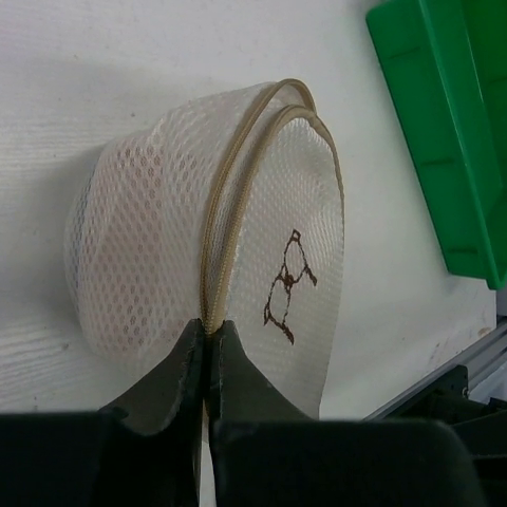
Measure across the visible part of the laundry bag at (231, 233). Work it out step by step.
Physical span ≈ 15.6 cm
Opposite edges: (74, 203), (342, 255)
Span in pixels = √((342 − 74)² + (255 − 203)²) = 273 px
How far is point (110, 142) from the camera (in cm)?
25.0
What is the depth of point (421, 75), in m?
0.400
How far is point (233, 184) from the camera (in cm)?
13.6
